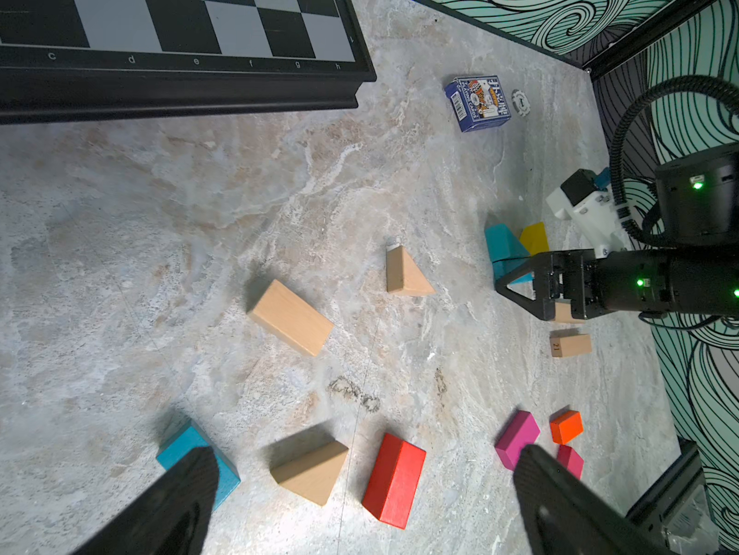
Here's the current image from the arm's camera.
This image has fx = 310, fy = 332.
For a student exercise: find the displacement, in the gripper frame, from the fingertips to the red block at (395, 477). right by 0.026 m, down by 0.162 m, forward by 0.099 m
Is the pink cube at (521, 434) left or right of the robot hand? right
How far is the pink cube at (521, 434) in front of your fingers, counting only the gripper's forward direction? 0.179 m
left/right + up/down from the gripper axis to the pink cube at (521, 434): right by 0.180 m, down by 0.214 m
